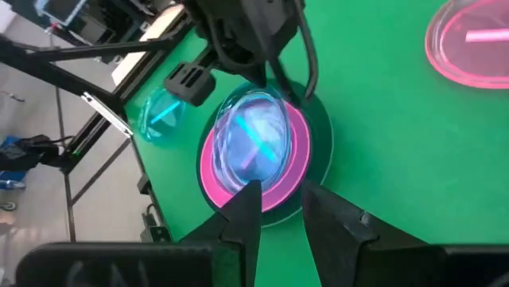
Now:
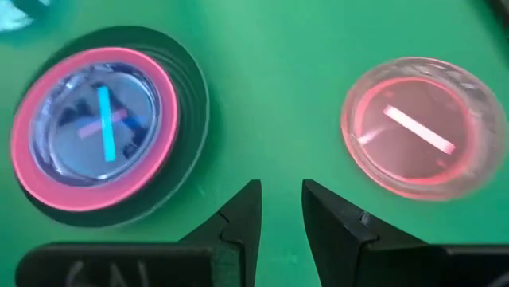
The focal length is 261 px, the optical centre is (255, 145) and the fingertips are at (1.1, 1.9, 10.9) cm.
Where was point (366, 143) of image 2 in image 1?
[450, 59]
